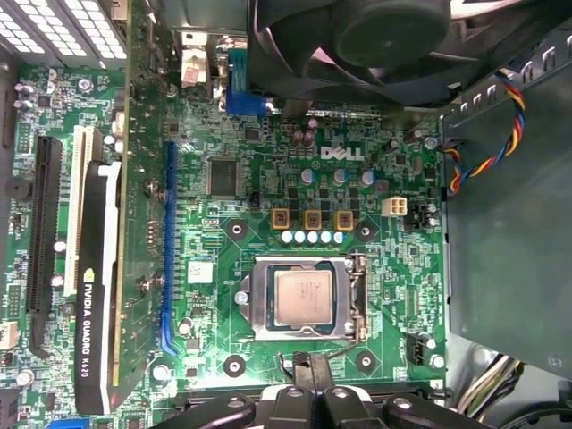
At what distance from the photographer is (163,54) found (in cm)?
17.3

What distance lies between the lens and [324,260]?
7.91 inches

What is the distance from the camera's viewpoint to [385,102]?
0.539 ft

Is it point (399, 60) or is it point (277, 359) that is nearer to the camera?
point (399, 60)

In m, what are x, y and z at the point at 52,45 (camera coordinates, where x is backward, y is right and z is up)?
(-0.174, -0.116, 0.086)

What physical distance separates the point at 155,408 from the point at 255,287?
0.082m

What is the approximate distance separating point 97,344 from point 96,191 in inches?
2.08

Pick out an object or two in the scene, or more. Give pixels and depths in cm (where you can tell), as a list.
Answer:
- thin wire lever [344, 351]
- fan [375, 37]: 11.2 cm
- green board [224, 117]: 20.5 cm
- graphics card [94, 313]: 12.0 cm

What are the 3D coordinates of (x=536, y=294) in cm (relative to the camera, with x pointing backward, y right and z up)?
(-15.7, 11.3, -3.4)

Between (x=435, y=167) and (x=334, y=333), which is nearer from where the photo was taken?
(x=334, y=333)

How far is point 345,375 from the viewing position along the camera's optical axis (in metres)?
0.201

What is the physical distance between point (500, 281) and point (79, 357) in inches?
7.53

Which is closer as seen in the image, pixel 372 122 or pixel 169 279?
pixel 169 279

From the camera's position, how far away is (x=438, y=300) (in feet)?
0.698

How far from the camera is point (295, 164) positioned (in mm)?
208

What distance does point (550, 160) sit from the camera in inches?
5.94

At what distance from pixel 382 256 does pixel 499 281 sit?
61 millimetres

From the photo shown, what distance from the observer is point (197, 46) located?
179mm
